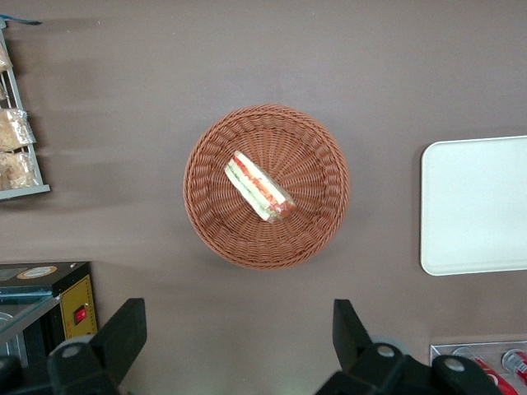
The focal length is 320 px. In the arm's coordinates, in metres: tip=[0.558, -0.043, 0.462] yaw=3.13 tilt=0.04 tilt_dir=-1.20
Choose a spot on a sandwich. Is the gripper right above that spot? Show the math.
Sandwich: pixel (259, 188)
Where the gripper would land: (259, 207)
Error right in the image ≈ 0.000 m
Error up in the image ≈ 0.028 m
Image right, in the arm's axes = (cos(yaw), sin(yaw)) = (cos(3.13), sin(3.13)) = (-1.000, 0.012)
Image up, in the arm's axes = (-sin(yaw), cos(yaw)) = (-0.012, -1.000)
Move = error right * image right + error up * image up = 0.000 * (-1.000, 0.012) + 0.028 * (-0.012, -1.000) = (0.000, -0.028) m
New position = tip + move = (0.558, -0.043) + (0.000, -0.028) = (0.558, -0.071) m
Distance to move = sqrt(0.000^2 + (-0.028)^2) = 0.028 m
Lined up (within 0.02 m)? 0.028 >= 0.02, so no
